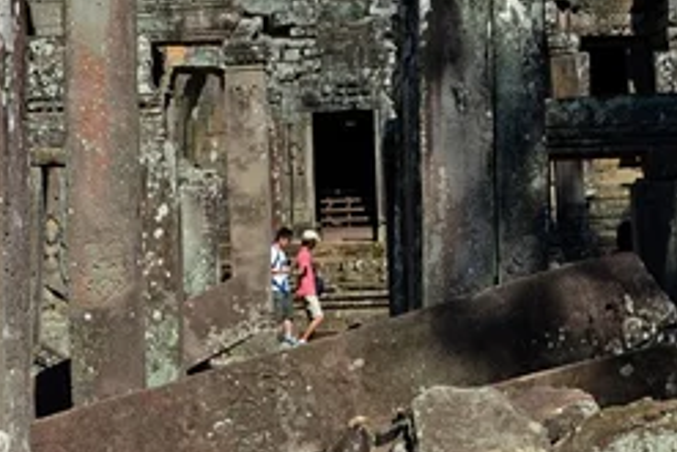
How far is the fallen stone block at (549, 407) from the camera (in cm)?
584.8
